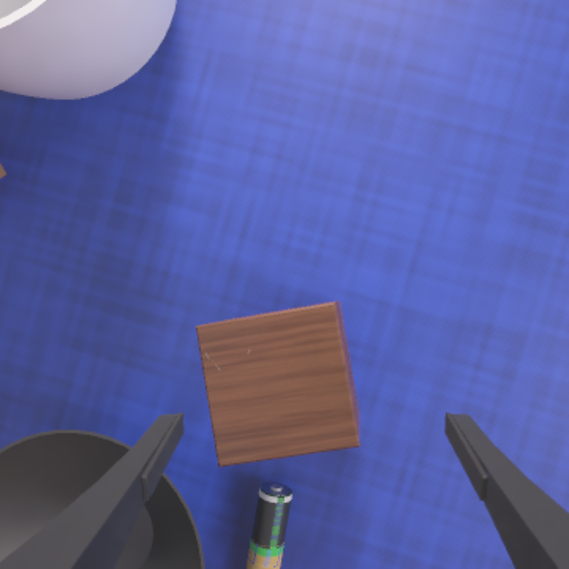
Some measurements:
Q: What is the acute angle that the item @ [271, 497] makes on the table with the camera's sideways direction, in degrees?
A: 80°
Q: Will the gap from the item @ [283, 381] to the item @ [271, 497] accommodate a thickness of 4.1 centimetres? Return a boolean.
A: False
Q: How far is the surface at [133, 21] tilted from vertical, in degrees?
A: 8°
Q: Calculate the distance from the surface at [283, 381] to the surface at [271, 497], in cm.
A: 6.6 centimetres
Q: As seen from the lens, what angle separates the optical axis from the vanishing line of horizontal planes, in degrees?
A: 81°
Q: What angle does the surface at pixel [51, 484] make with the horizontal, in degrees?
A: 41°
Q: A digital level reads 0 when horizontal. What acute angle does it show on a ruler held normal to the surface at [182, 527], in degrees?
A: 46°
